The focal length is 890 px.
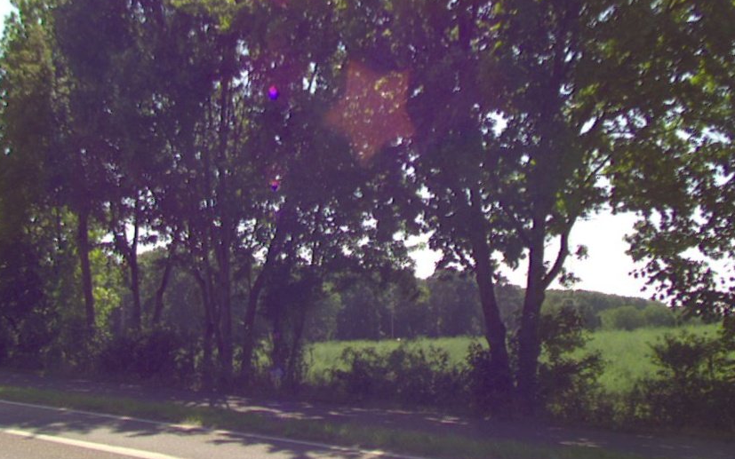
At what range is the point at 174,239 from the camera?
18408 mm

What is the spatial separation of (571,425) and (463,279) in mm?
3645

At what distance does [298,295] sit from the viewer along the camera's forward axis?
19137 mm

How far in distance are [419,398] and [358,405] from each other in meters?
1.26

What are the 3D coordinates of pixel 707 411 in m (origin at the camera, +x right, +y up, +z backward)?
(4.62, -2.45, -12.69)

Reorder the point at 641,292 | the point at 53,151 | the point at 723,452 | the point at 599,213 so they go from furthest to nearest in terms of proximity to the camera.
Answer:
the point at 53,151
the point at 599,213
the point at 641,292
the point at 723,452

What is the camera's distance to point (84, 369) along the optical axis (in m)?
20.0

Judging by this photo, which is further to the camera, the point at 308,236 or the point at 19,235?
the point at 19,235

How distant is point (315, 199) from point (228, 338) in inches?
138

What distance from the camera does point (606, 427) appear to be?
12662 millimetres

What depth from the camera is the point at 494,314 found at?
1502cm

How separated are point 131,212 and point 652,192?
10586mm

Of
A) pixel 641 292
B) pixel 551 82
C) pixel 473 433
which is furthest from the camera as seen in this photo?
pixel 641 292

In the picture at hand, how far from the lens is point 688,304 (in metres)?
13.9

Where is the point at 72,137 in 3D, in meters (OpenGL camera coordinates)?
(-6.62, 2.02, -19.38)

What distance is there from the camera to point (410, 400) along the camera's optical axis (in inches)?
586

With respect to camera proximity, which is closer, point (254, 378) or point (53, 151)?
point (254, 378)

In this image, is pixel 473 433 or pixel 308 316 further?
pixel 308 316

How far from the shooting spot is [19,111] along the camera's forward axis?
18323 mm

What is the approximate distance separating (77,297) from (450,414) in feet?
38.3

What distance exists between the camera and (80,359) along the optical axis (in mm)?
20331

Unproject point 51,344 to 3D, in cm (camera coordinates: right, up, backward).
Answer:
(-809, -286, -2187)

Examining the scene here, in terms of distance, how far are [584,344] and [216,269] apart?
29.1ft
